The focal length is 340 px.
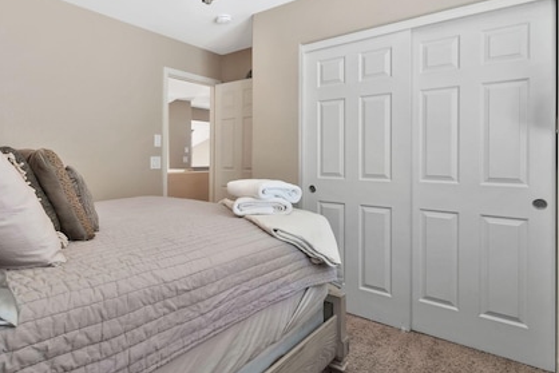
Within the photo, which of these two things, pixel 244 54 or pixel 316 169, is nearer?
pixel 316 169

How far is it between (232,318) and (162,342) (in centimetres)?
29

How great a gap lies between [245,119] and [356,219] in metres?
1.66

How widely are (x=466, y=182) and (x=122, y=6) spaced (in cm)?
281

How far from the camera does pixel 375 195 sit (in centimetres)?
251

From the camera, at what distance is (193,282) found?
1050 millimetres

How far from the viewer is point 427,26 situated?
89.0 inches

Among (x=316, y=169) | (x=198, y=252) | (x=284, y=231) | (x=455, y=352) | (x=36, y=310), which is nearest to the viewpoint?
(x=36, y=310)

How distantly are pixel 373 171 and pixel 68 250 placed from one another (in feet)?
6.55

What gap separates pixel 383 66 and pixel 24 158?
221cm

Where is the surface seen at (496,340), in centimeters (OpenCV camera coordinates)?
(120, 86, 223)

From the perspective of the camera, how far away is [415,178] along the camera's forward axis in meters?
2.38

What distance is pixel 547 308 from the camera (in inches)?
82.7

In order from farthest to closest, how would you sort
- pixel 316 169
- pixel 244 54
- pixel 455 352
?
pixel 244 54 → pixel 316 169 → pixel 455 352

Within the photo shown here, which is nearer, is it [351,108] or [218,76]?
[351,108]

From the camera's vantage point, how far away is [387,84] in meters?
2.40

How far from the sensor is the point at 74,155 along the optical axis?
2511 mm

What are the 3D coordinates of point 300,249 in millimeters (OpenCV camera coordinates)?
(77, 272, 1566)

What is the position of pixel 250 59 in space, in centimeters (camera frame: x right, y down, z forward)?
(-34, -145, 373)

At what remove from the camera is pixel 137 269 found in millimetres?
978

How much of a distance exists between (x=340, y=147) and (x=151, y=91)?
187cm

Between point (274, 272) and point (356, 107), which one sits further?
point (356, 107)

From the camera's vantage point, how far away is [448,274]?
2339mm
